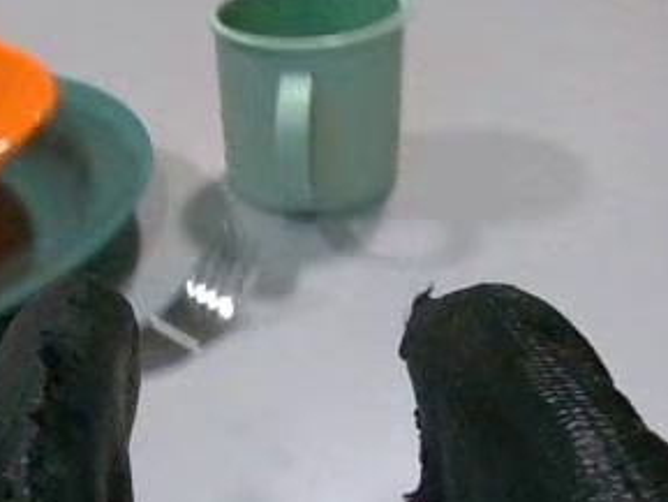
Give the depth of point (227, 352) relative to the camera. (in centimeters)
32.0 cm
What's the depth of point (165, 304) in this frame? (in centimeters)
34.2 cm
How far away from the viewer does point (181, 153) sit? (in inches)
17.1 in
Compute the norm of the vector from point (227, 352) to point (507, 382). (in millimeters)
247 mm
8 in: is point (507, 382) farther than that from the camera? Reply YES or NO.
NO
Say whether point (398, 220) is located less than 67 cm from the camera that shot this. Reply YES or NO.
YES
